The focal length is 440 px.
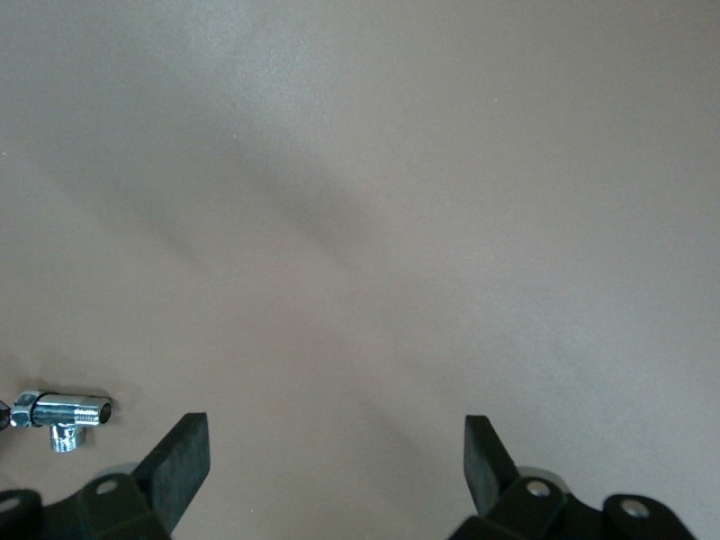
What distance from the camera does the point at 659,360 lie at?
0.946 feet

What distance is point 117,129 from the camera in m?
0.275

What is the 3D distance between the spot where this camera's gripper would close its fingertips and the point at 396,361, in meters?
0.135

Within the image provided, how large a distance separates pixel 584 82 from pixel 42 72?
13.16 inches

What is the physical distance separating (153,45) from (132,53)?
0.015 m

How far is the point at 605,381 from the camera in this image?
0.292 meters

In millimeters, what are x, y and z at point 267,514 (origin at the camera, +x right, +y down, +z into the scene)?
(-71, 178, 321)

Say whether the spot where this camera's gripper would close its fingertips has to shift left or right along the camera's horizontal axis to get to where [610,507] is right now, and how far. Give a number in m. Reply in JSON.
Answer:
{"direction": "right", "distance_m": 0.067}

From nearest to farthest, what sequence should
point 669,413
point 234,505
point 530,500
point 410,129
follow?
point 530,500 < point 410,129 < point 669,413 < point 234,505

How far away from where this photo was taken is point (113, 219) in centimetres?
28.6

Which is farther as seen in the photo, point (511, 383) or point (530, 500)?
point (511, 383)

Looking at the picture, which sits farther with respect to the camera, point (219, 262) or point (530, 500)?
point (219, 262)

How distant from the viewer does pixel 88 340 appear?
0.302 meters

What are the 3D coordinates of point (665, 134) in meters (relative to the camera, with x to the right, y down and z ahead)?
(0.184, -0.085, 0.263)

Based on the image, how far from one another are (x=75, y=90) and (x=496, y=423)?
351 mm

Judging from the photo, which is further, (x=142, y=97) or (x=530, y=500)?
(x=142, y=97)

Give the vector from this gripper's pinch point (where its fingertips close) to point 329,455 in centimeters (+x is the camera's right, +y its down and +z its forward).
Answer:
(-1.4, 6.6, 14.6)

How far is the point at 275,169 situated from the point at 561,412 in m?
0.252

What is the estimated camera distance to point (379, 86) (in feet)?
0.868

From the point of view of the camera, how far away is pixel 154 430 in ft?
1.025

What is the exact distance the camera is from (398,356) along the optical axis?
0.295 m

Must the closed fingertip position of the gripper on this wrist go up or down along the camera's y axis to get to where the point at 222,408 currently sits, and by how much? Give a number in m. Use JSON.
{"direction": "down", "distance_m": 0.032}

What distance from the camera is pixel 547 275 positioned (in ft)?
0.922

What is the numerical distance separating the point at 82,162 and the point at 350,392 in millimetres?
232

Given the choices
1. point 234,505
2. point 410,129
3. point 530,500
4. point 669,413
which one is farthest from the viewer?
point 234,505

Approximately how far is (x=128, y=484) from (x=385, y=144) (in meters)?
0.222

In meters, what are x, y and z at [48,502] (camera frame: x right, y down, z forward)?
(-0.237, 0.172, 0.327)
